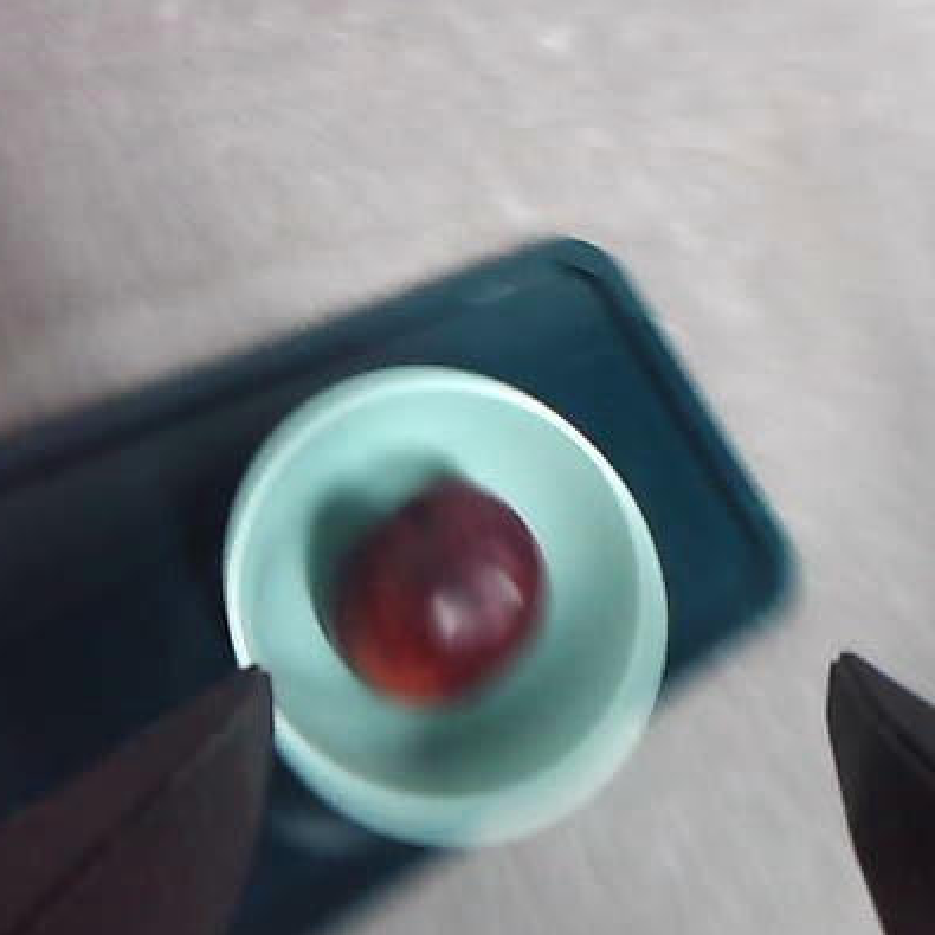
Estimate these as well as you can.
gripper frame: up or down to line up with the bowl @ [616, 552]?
Down.
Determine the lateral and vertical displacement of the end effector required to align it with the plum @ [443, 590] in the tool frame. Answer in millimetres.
Left: 31 mm and down: 72 mm.
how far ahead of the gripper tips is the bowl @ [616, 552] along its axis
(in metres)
Approximately 0.188 m.
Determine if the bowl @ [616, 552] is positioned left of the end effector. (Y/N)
N.
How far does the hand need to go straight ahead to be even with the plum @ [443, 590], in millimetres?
Approximately 154 mm.
